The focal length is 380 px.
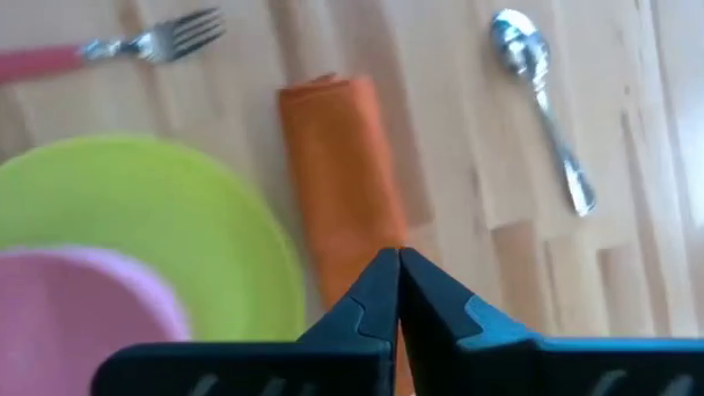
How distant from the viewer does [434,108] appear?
11.78 inches

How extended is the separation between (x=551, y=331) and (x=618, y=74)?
229 mm

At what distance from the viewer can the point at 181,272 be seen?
28.7 centimetres

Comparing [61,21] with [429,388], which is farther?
[61,21]

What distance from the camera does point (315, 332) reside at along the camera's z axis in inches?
2.45

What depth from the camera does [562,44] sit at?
305 mm

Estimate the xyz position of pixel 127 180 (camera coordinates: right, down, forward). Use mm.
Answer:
(-160, -13, 273)

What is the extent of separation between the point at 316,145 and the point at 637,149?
27.8 cm

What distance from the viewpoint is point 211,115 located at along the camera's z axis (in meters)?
0.284

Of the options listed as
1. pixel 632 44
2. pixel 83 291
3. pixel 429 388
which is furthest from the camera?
pixel 632 44

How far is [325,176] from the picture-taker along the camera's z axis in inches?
10.71

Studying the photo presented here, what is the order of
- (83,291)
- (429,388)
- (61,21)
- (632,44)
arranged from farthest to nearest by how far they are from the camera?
(632,44) > (61,21) > (83,291) > (429,388)

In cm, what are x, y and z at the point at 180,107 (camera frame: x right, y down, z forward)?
(-12.6, -6.7, 28.1)

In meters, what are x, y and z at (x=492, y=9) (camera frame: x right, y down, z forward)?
(0.113, -0.151, 0.298)

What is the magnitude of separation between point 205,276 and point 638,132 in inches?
14.93

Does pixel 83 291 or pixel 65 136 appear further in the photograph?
pixel 65 136

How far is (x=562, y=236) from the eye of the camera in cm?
31.7

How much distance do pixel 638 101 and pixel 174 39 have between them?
0.380 m

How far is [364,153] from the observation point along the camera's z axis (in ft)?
0.893

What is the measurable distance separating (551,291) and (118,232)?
13.82 inches

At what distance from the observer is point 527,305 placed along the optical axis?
0.319 metres

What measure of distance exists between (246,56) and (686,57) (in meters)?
0.371

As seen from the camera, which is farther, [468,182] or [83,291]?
[468,182]
